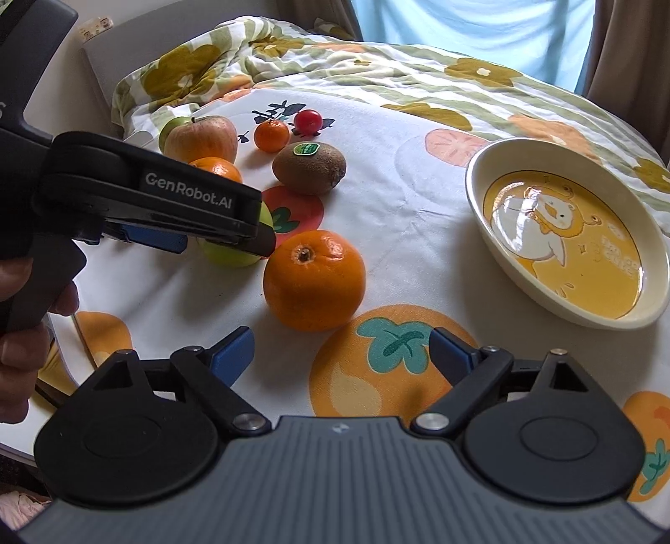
1. How far is the spot at pixel (180,34) from me, looking through this camera, in centimetres? Tell me briefly.
Its depth is about 96.0cm.
2. Depth difference? the spot at pixel (306,37) vs. the spot at pixel (215,83). [centimetres] Tell me briefly.
It's 29.4cm deeper.
3. what is distance of the spot at pixel (240,216) to the camera
[centimetres] Tell me briefly.
It's roughly 10.7cm from the lens.
4. How far are the spot at pixel (180,34) and the spot at pixel (215,83) from each other, in centimetres? Tell me briefly.
Straight line: 48.7cm.
5. what depth is the spot at pixel (223,169) at
[centimetres] Tell me briefly.
Approximately 22.3cm.
